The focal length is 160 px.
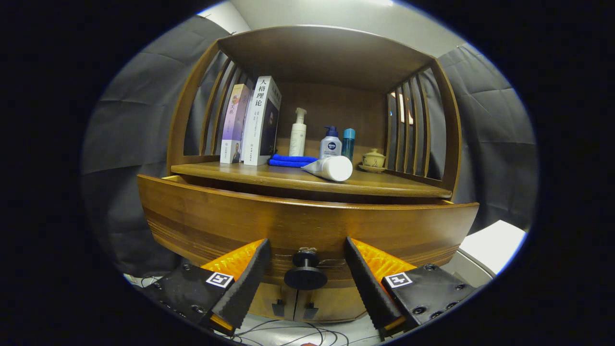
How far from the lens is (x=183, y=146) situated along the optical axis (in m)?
0.229

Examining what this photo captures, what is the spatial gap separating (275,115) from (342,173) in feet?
1.140

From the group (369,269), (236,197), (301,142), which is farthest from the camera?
(301,142)

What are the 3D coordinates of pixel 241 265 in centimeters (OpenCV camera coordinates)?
(-5.0, 7.2, 9.0)

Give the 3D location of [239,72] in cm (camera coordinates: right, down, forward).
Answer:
(-22.6, -38.8, 34.8)

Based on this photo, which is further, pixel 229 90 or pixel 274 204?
pixel 229 90

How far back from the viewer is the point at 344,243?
142 mm

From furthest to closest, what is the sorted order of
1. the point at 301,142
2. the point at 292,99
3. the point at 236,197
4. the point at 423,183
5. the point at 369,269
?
the point at 292,99
the point at 301,142
the point at 423,183
the point at 236,197
the point at 369,269

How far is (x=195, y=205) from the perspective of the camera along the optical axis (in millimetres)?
137

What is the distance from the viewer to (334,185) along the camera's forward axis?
20.4 centimetres

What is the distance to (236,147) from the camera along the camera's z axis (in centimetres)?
35.5

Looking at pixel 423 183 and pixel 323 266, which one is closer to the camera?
pixel 323 266

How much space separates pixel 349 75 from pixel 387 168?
0.412 m

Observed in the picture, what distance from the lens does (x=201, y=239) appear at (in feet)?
0.465

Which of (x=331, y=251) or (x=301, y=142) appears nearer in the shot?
(x=331, y=251)

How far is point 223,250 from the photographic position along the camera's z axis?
143mm

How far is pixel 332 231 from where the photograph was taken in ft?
0.462

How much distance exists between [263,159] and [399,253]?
367 millimetres

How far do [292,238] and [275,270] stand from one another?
0.185 ft

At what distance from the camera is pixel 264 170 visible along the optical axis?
0.279 m

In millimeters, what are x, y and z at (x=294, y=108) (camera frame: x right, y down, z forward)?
(-60, -298, 526)

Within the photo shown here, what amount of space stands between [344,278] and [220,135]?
43.4 centimetres

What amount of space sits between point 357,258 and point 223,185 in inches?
8.30
